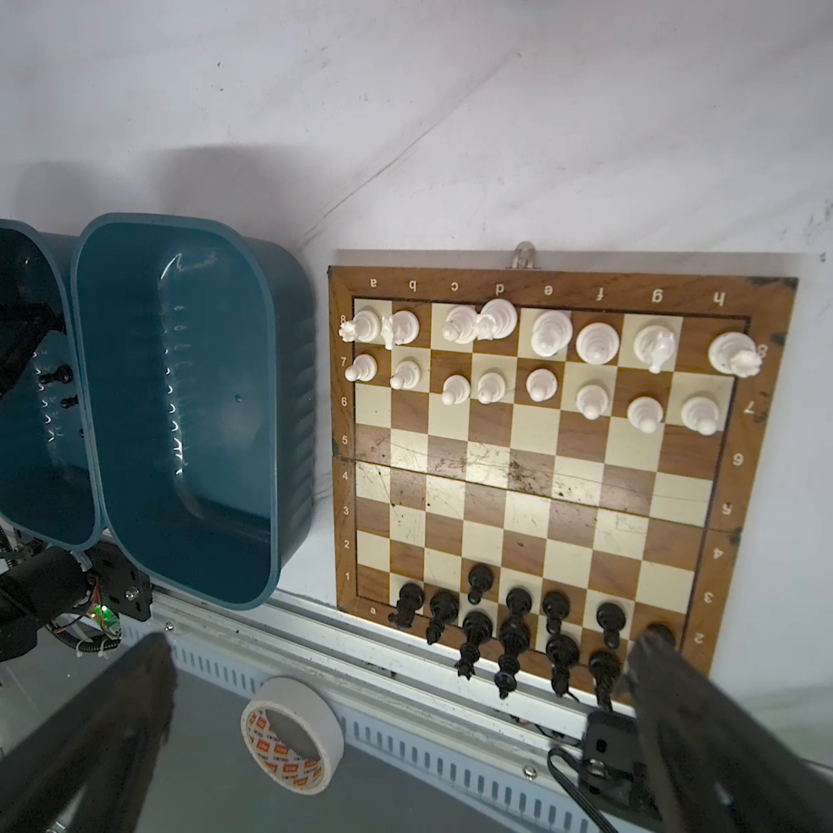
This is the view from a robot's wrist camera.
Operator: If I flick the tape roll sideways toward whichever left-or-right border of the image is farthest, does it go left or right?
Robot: right
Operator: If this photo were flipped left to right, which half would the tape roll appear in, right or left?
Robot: right
